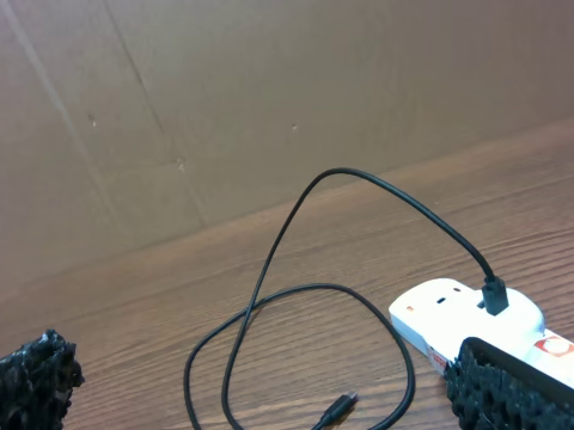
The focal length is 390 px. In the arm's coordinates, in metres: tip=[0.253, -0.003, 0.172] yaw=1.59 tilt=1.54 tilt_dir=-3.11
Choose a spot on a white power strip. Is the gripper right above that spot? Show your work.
White power strip: pixel (438, 314)
Spot straight below the gripper: below the picture
Gap right in the picture: about 0.078 m
Gap up in the picture: about 0.154 m
Picture right, in the arm's axes = (cos(yaw), sin(yaw)) = (cos(1.59), sin(1.59)) = (-0.019, 1.000)
Picture up, in the arm's axes = (-sin(yaw), cos(yaw)) = (-1.000, -0.019)
Move = gap right * picture right + gap up * picture up = 0.078 * (-0.019, 1.000) + 0.154 * (-1.000, -0.019) = (-0.155, 0.075) m
Goal = tip + move = (0.253, -0.003) + (-0.155, 0.075) = (0.098, 0.072) m
Distance to move = sqrt((-0.155)^2 + 0.075^2) = 0.172 m
Lined up (within 0.02 m)? 0.172 >= 0.02, so no
